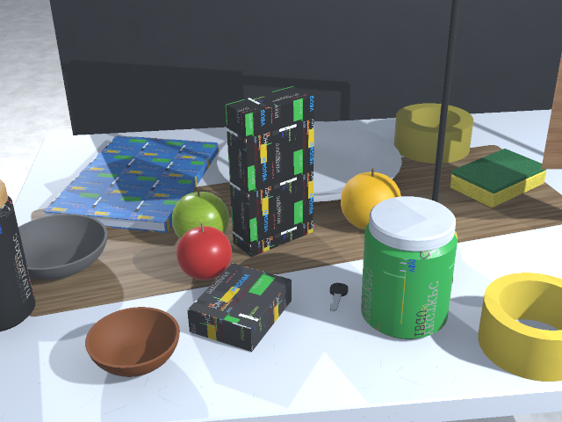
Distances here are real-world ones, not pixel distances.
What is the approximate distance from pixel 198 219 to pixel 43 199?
27.0 centimetres

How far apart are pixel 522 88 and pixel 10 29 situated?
10.746 feet

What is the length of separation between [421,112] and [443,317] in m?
0.471

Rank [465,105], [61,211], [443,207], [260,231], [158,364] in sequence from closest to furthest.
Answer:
[158,364], [443,207], [260,231], [61,211], [465,105]

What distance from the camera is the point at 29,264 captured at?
2.692 ft

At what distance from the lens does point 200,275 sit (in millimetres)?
772

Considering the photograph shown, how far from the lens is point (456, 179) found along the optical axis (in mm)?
956

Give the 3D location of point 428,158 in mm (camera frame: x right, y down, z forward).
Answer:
(212, -75, 1036)

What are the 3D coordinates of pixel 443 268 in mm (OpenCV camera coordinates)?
(150, 53, 666)

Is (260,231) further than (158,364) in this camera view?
Yes

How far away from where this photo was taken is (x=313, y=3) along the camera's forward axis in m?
1.337

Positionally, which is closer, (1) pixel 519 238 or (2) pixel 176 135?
(1) pixel 519 238

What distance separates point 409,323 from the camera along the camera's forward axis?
688 mm

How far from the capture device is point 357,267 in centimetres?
81.3

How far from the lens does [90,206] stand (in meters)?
0.914

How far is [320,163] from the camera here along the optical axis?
1033mm

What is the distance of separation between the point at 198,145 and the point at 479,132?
1.444 ft
